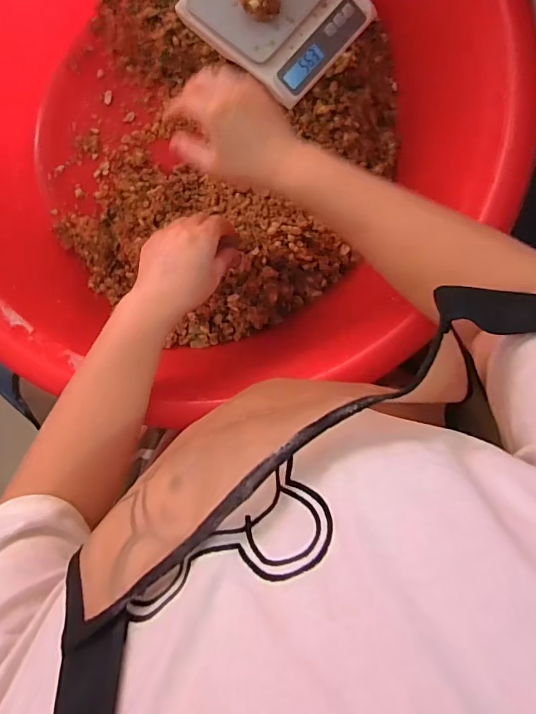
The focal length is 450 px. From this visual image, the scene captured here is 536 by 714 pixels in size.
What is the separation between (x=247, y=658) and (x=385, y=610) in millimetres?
57

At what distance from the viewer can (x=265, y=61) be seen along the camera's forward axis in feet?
1.493

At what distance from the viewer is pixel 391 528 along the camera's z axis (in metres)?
0.230

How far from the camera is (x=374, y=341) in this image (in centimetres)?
44.5

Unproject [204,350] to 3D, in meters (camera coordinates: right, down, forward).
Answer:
(-0.080, -0.016, 0.540)

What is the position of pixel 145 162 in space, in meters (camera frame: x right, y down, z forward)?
(-0.170, -0.271, 0.565)

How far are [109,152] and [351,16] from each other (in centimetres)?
35.0

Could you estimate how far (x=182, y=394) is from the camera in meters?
0.464

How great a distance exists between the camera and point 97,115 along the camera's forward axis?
55.1 centimetres

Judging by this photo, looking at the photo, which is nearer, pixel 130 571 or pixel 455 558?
pixel 455 558

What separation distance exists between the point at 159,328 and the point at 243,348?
0.453ft

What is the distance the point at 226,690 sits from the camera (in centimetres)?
20.8

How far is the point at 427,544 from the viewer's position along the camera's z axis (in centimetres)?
22.1

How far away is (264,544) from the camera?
0.250 meters

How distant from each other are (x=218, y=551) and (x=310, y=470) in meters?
0.061

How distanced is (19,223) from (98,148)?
0.154 meters

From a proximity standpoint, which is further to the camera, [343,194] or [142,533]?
[343,194]

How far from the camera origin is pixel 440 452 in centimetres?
26.2

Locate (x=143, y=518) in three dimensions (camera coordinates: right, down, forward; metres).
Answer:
(-0.075, 0.086, 0.280)

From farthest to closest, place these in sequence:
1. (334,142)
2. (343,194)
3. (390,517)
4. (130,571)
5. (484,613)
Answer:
(334,142) → (343,194) → (130,571) → (390,517) → (484,613)

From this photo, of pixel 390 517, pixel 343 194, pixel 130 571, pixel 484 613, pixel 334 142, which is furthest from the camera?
pixel 334 142

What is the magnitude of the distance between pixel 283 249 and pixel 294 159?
16.1 cm
